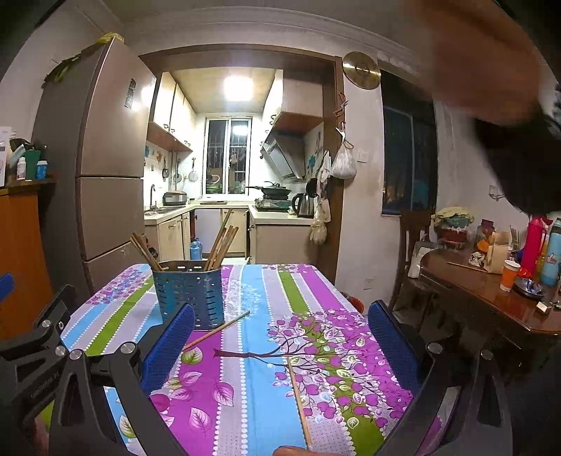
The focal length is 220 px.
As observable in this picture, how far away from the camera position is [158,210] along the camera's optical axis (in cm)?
218.3

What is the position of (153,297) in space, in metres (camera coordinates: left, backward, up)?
(0.363, -0.532, -0.169)

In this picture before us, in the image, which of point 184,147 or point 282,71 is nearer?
point 282,71

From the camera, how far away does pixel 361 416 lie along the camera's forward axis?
8.46 inches

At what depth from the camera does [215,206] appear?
3.01 metres

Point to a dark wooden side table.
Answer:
(491, 298)

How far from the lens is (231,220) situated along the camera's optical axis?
119.91 inches

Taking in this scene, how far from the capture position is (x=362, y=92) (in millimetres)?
1306

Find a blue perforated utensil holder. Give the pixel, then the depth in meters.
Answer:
(191, 295), 0.402 meters

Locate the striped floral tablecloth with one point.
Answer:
[259, 382]

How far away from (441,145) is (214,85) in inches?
106.27

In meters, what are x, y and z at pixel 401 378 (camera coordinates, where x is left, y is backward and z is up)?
(-0.049, -0.063, -0.056)

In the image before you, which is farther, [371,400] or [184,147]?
[184,147]

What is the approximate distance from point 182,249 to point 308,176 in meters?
1.61

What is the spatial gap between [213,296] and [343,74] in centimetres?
172.0

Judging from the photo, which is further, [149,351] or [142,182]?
[142,182]

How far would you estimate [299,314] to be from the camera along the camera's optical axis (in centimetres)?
51.1

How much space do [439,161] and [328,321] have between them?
2187mm

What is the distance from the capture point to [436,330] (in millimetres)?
1327

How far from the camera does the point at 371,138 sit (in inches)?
55.22
